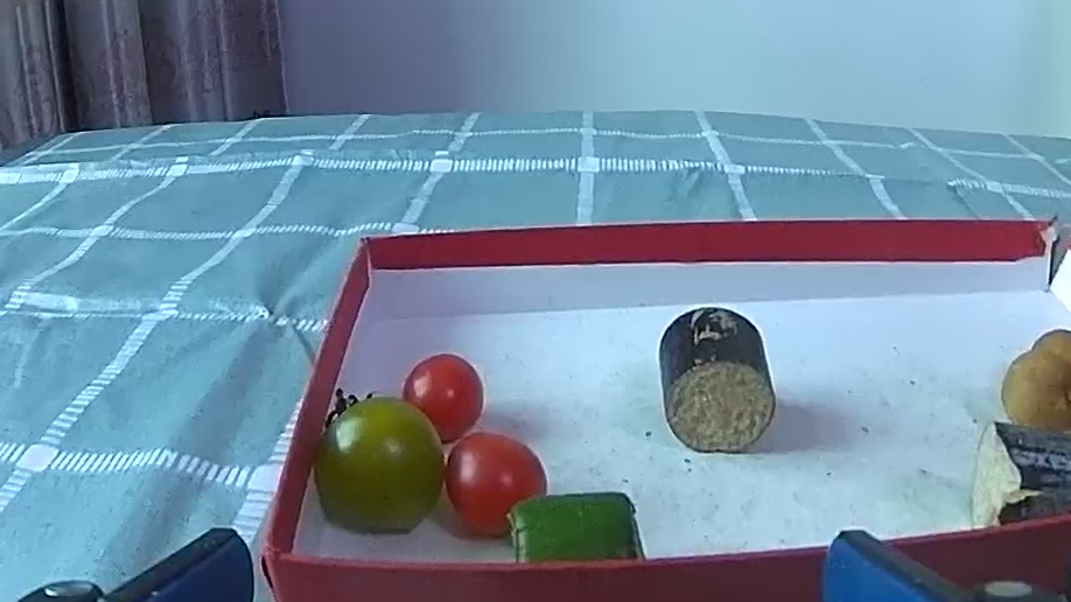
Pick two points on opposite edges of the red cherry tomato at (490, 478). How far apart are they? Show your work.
Real size ≈ 2.6 cm
Edges: (457, 516), (522, 443)
Size in the image = √((522 − 457)² + (516 − 443)²) = 98 px
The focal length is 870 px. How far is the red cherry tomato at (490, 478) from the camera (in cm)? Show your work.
Depth = focal length × real size / size in the image = 870 × 2.6 / 98 = 23.1 cm
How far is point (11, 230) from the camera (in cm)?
46.6
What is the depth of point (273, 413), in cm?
28.9
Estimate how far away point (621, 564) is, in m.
0.177
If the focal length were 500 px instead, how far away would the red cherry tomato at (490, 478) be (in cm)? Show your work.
Depth = focal length × real size / size in the image = 500 × 2.6 / 98 = 13.3 cm
